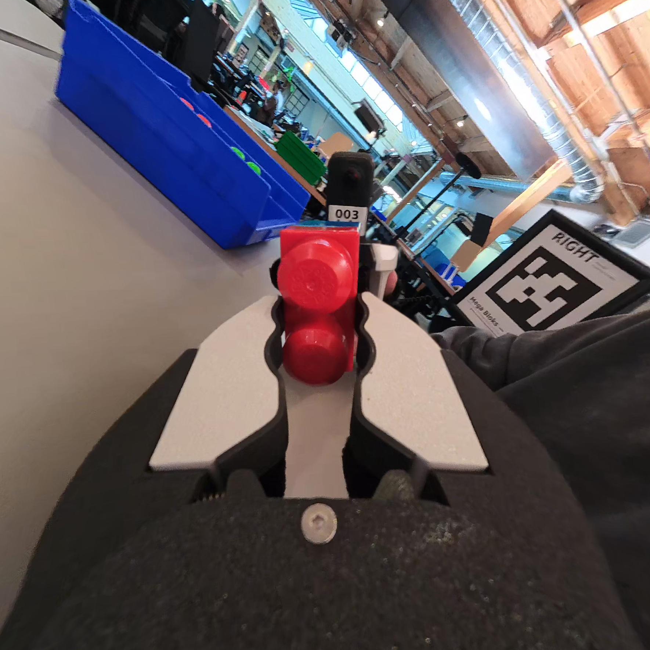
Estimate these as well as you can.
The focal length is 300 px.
How far away from the viewer does the red block located at (x=317, y=309) sit, in metres?
0.109 metres.

So is the spot at (x=236, y=85) further from the camera than 2.4 metres, would you say?
yes

How much distance separates the camera from the spot at (x=279, y=551), in metres?
Its depth is about 0.047 metres.

